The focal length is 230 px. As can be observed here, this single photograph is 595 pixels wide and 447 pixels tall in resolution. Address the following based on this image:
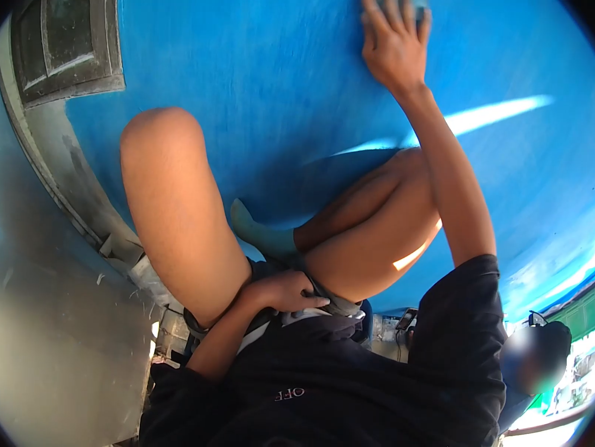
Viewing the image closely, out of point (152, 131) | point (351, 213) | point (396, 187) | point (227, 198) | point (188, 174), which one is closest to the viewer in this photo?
point (152, 131)

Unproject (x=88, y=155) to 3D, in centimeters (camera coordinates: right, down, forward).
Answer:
(-71.6, -24.1, 51.2)

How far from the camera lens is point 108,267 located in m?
0.511

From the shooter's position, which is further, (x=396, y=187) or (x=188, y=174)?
(x=396, y=187)

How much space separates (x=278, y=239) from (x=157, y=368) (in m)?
0.396

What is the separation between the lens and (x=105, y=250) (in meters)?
0.910

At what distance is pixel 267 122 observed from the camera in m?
0.383

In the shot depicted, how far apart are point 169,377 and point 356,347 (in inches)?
14.07

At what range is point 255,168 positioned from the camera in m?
0.471

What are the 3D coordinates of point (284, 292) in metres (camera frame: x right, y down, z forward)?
(-0.021, 0.109, 0.353)

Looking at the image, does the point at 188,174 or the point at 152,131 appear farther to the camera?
the point at 188,174

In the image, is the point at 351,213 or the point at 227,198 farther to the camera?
the point at 227,198

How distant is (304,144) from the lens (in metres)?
0.409

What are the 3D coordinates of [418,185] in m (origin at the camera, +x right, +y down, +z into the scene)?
(0.187, -0.059, 0.313)

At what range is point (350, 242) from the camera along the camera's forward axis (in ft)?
1.294

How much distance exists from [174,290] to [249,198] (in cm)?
32.8

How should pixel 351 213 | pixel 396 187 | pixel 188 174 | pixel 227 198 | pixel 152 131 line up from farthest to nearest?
pixel 227 198 → pixel 351 213 → pixel 396 187 → pixel 188 174 → pixel 152 131

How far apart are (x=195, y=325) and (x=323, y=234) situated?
0.318 metres

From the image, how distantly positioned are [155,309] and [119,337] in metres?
0.249

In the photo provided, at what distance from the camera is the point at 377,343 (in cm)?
95.6

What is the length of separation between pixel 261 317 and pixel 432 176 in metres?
0.359

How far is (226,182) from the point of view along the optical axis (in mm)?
519

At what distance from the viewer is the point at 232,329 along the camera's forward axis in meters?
0.329
